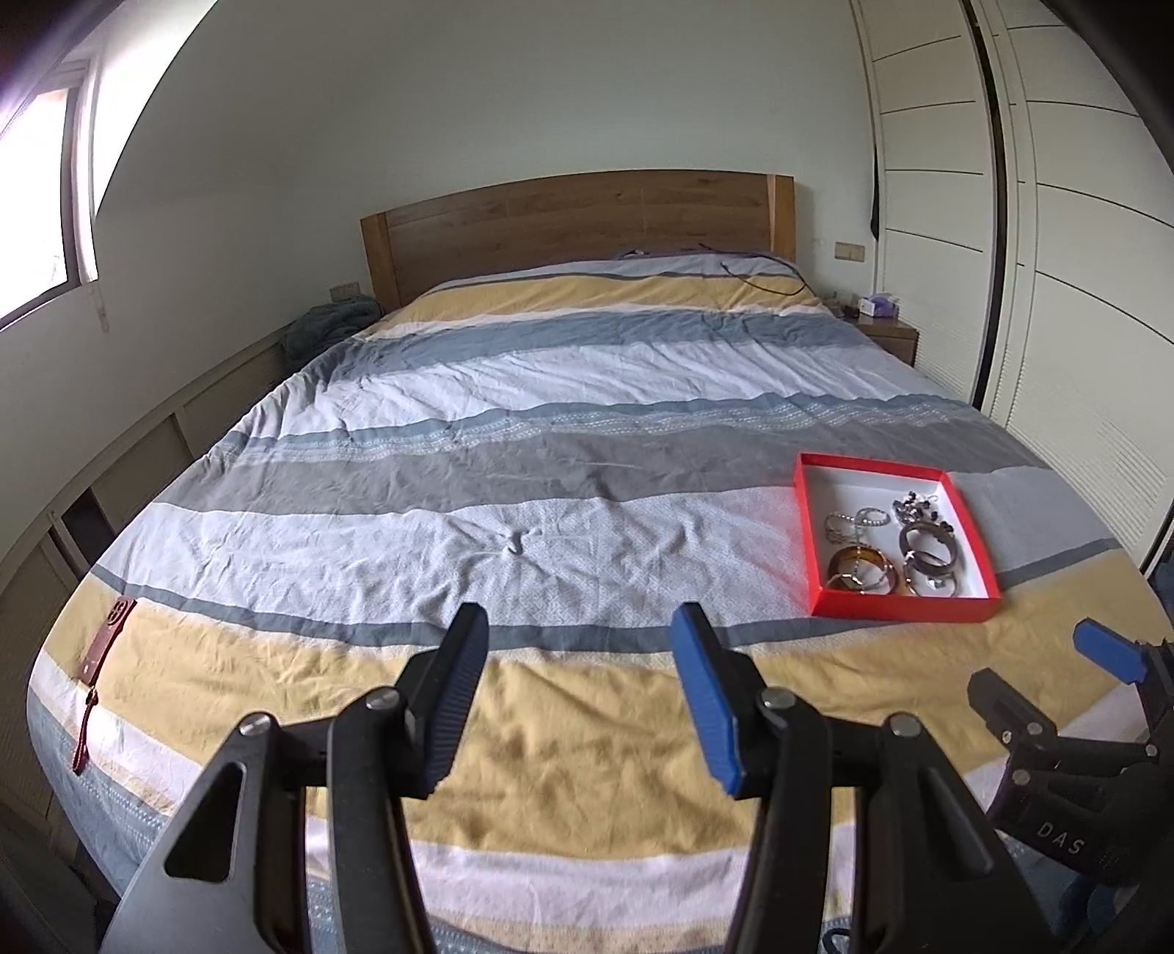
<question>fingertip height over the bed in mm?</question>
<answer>~195 mm</answer>
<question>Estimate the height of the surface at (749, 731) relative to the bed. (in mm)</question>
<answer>~220 mm</answer>
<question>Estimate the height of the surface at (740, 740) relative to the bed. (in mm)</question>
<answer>~220 mm</answer>
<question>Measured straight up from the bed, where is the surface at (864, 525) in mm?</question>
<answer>~0 mm</answer>
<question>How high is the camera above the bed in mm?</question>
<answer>~298 mm</answer>
